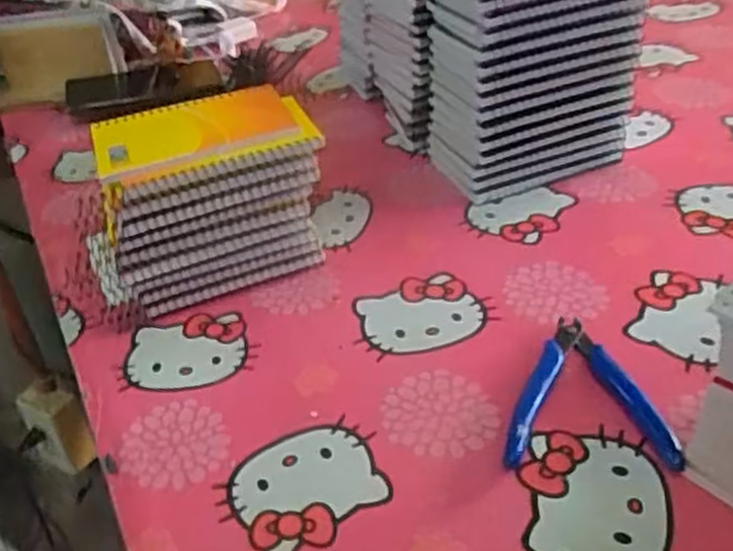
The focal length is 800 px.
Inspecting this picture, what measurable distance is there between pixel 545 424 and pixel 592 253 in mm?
165

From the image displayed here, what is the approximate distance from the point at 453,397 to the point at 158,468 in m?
0.17

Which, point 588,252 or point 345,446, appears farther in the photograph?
point 588,252

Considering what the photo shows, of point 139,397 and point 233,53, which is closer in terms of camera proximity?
point 139,397

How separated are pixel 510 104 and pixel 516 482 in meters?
0.29

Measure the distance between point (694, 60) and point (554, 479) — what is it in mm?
555

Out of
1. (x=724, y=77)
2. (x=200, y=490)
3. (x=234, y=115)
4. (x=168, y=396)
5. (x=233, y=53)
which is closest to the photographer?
(x=200, y=490)

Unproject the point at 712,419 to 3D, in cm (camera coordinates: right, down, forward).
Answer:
(15.7, 6.6, 37.3)

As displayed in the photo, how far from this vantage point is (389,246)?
0.59 m

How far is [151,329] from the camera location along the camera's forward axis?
535mm

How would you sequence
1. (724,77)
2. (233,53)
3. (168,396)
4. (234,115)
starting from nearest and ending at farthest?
(168,396) → (234,115) → (724,77) → (233,53)

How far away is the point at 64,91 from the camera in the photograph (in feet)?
2.78

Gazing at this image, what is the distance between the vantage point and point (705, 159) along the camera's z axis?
0.65m

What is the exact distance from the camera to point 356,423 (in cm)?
45.1

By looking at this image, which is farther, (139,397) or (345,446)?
(139,397)

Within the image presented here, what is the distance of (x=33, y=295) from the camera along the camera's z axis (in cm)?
95.9

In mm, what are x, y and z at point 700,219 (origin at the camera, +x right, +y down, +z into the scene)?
(235, -39, 580)

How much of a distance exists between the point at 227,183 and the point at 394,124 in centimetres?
27.3

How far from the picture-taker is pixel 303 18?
1.04 meters

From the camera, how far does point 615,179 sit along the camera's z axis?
0.63 meters

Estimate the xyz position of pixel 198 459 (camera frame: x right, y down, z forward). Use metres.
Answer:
(-0.093, 0.102, 0.440)

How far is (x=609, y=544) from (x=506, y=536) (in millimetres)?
47

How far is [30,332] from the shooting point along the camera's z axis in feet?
3.25
